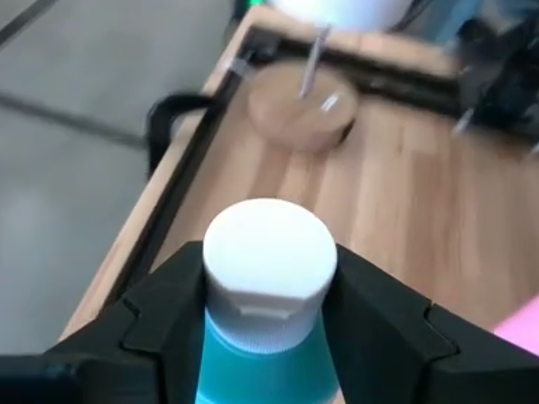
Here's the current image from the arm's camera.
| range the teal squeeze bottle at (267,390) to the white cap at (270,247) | 3.3 centimeters |
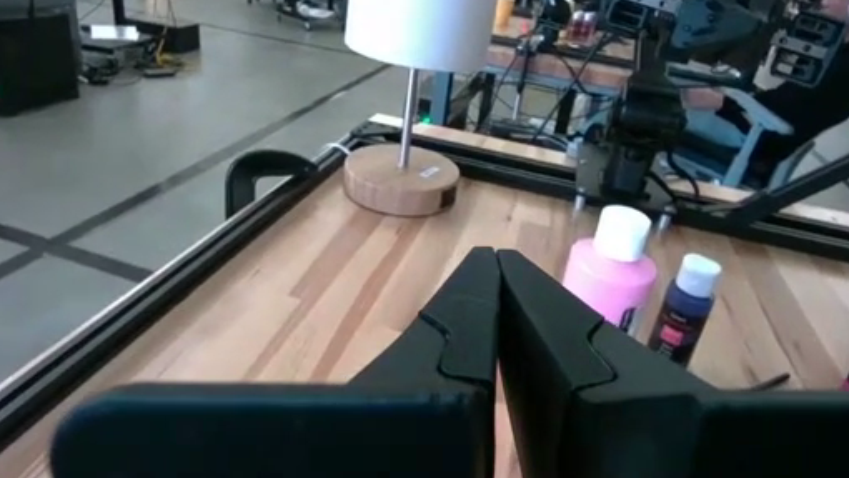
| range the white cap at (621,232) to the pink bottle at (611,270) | 2.2 centimeters |
